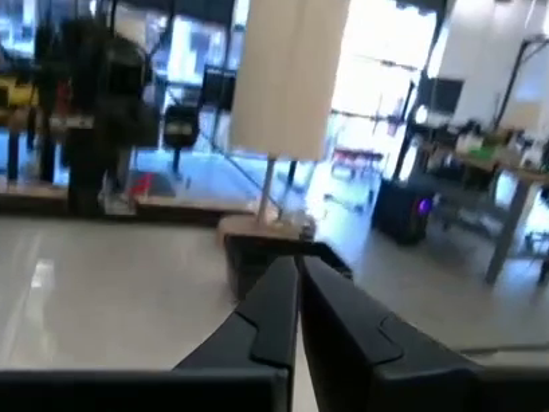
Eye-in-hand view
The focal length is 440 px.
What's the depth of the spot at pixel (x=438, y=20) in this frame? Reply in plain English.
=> That's 3.93 m.
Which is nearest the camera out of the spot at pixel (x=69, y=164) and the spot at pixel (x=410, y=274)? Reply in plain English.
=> The spot at pixel (x=69, y=164) sits closer.
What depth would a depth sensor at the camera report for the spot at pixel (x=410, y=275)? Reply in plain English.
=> Somewhere near 3.04 m.
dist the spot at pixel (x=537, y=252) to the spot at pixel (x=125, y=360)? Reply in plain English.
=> I'd say 3.70 m.
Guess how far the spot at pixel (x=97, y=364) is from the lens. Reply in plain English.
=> Roughly 0.39 m from the viewpoint.
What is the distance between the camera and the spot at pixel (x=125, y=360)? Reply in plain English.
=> Estimated at 0.40 m.
